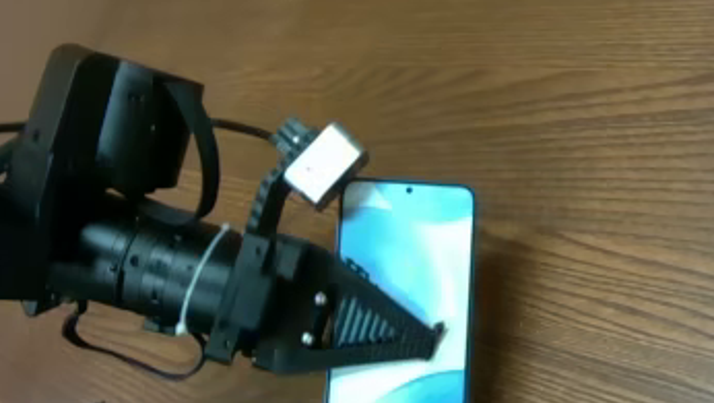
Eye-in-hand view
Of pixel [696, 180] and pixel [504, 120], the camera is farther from pixel [504, 120].
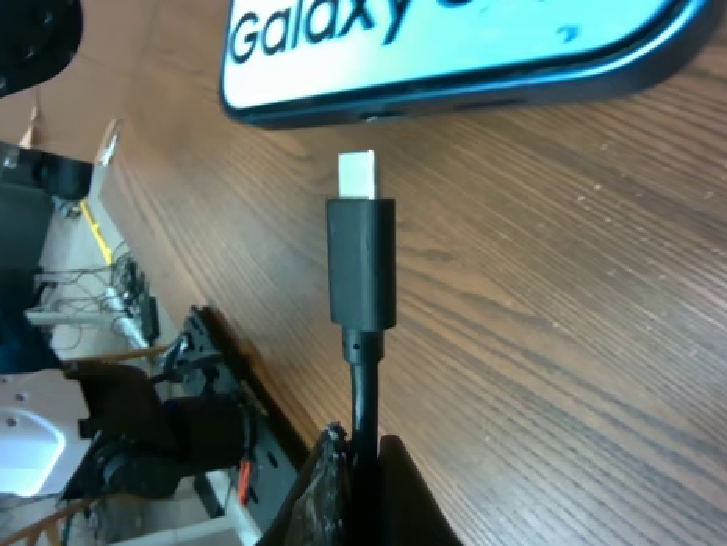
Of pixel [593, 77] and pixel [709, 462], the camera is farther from pixel [709, 462].
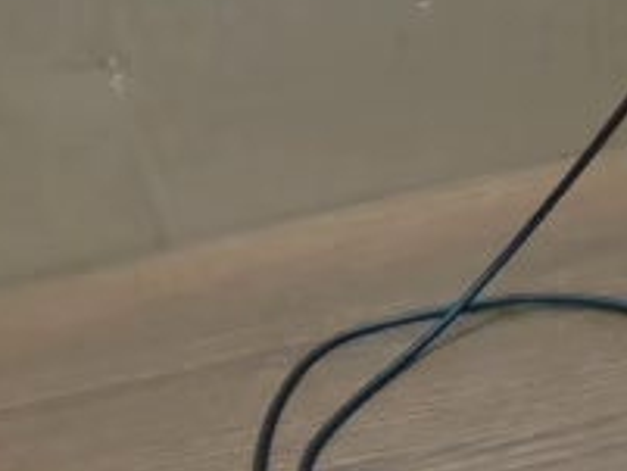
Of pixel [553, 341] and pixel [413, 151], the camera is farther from pixel [413, 151].
